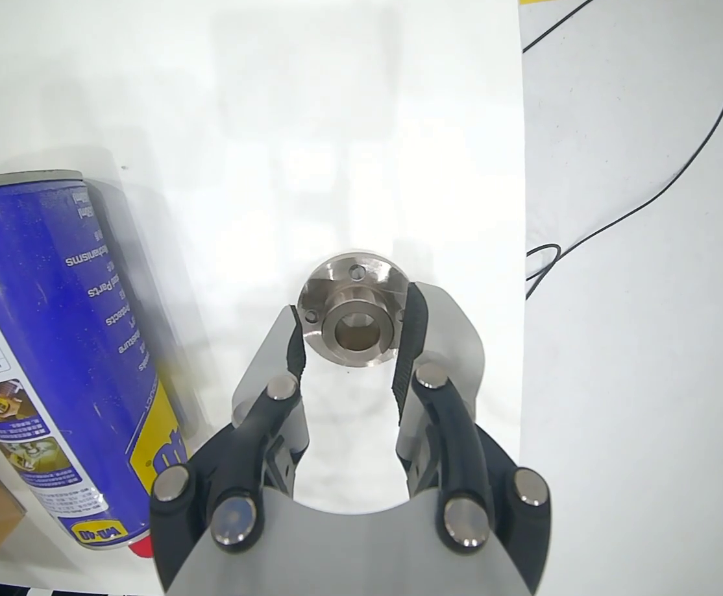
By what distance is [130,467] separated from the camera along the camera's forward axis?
0.434 ft

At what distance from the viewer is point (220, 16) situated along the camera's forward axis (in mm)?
107

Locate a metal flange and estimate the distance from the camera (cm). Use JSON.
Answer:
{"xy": [354, 320], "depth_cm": 12.9}

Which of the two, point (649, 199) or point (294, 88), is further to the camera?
point (649, 199)

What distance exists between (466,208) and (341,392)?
0.111m

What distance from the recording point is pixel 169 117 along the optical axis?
121 millimetres

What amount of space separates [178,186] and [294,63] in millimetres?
69

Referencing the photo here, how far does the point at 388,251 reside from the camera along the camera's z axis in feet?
0.469

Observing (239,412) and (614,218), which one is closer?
(239,412)

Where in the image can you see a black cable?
(703, 144)

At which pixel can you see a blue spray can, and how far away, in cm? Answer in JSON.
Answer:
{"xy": [54, 353], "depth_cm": 10.6}

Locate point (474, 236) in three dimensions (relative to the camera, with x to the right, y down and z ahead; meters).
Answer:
(0.050, -0.027, 0.141)

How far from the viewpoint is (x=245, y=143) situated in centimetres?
12.5

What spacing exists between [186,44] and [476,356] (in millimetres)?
150

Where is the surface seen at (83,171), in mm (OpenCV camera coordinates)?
(-119, -53, 129)

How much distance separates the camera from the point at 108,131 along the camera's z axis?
122 mm

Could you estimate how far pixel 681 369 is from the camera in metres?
0.798

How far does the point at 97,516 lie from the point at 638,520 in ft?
4.986

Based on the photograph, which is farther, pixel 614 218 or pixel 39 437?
pixel 614 218

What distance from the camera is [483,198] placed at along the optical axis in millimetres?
134
